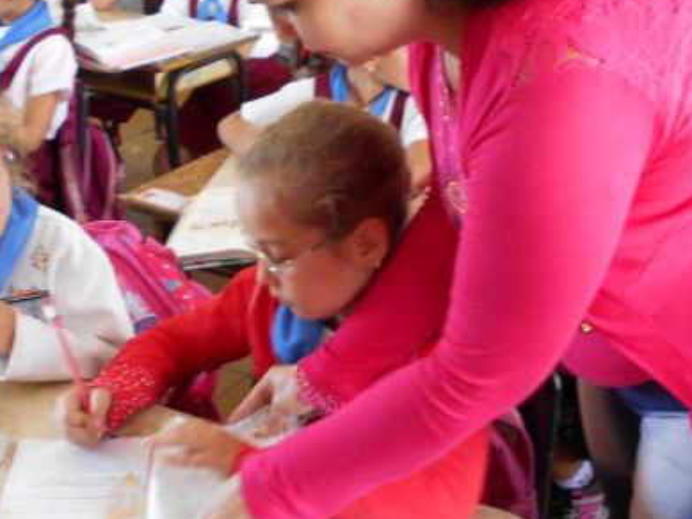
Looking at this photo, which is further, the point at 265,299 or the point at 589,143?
the point at 265,299

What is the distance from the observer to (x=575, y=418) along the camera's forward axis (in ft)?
7.18

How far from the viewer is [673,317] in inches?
37.4

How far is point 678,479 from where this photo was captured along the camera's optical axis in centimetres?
110

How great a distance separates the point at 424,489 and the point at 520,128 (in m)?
0.47

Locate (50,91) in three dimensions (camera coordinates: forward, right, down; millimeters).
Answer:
(2694, -715, -408)

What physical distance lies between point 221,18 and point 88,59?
64 centimetres

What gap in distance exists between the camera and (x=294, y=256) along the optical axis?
1.25 metres

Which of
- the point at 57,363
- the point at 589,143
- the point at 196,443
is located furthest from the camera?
the point at 57,363

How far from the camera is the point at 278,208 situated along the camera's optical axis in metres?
1.24

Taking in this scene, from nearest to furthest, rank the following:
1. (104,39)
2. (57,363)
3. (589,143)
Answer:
(589,143)
(57,363)
(104,39)

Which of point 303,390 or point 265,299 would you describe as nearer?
point 303,390

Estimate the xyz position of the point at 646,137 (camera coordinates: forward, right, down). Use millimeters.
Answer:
(819, 227, -92)

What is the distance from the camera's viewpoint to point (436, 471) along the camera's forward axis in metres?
1.13

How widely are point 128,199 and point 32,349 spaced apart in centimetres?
93

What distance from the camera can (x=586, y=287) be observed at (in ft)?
2.66

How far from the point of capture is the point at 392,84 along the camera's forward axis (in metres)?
2.26

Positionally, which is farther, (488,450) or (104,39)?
(104,39)

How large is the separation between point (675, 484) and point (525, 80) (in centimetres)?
52

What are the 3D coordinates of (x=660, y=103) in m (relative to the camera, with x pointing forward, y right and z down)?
(0.83, 0.24, -0.12)

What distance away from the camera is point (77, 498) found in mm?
1189

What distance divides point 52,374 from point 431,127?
0.63 meters

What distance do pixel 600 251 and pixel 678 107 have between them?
0.14m
